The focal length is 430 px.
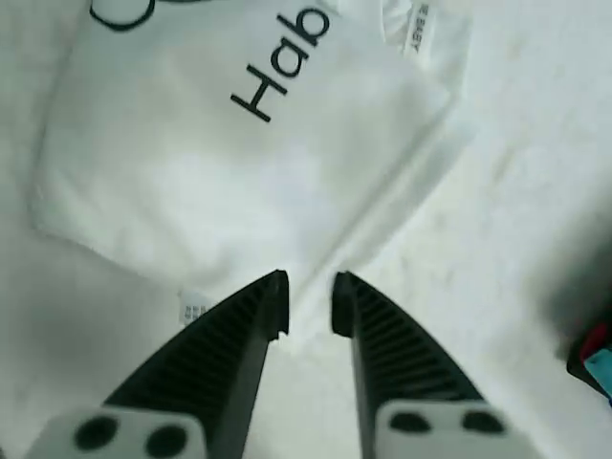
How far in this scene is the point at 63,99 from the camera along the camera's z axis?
0.207 metres

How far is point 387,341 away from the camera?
0.103m

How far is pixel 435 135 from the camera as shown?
207 mm

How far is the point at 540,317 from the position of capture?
230 mm

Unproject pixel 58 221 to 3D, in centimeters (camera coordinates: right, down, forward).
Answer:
(-13.2, -0.4, 22.2)

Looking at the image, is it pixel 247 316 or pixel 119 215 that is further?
pixel 119 215

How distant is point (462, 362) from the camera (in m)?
0.237

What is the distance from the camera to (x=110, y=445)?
0.227 feet

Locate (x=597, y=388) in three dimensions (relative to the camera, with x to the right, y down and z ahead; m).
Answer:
(0.152, 0.085, 0.232)

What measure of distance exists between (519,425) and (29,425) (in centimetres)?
28.6

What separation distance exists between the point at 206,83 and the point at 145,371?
14.6 centimetres

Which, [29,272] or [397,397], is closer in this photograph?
[397,397]

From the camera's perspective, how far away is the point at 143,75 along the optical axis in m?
0.201

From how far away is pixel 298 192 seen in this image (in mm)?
213

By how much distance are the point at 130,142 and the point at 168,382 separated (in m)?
0.152

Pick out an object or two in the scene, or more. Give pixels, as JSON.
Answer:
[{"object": "little white tag", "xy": [193, 309]}]

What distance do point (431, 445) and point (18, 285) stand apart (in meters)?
0.240
